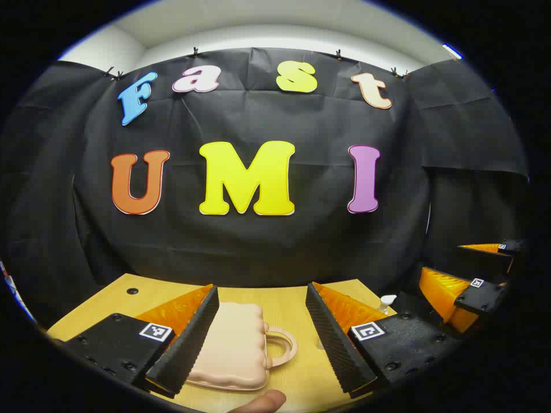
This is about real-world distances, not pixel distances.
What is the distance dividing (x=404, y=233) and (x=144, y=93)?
4.721 feet

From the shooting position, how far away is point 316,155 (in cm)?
65.4

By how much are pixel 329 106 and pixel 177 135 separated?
64.3 cm

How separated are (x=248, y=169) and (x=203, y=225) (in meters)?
0.28

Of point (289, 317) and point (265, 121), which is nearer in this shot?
point (289, 317)

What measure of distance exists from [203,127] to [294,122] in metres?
0.35

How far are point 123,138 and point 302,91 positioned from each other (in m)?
0.83

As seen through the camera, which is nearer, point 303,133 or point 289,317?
point 289,317

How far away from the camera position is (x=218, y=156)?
0.62 metres

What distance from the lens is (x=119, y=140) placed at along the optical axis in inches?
21.63

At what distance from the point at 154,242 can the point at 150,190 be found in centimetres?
24.0

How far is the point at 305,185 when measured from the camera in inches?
25.84

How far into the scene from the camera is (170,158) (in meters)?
0.60

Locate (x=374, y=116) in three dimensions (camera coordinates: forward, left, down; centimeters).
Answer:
(64.6, -45.6, -46.3)

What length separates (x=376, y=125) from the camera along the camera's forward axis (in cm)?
64.9

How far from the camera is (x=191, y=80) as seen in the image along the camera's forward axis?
1.835 feet

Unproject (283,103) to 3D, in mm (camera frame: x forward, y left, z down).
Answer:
(629, -39, -473)

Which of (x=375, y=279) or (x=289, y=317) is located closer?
(x=289, y=317)

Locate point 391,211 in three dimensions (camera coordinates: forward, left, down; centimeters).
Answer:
(68.8, -51.4, 2.6)

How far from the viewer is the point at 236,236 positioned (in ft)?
2.10

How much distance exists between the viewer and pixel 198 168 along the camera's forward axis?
0.62 m
